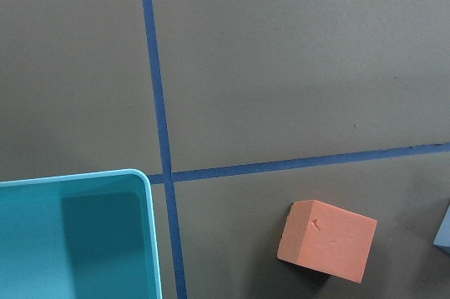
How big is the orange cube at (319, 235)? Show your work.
Actual span ≈ 7.8 cm
Endpoints: (285, 226), (368, 250)
Span in the image = √((368 - 285)² + (250 - 226)²) = 86 px
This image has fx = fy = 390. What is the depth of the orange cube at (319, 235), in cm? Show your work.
Distance from the camera = focal length · actual span / span in the image = 390 · 7.8 / 86 = 35.4 cm
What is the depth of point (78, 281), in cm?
38.5
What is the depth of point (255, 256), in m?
0.403
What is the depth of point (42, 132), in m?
0.389
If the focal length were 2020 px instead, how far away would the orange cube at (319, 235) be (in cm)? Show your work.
Distance from the camera = focal length · actual span / span in the image = 2020 · 7.8 / 86 = 183.2 cm
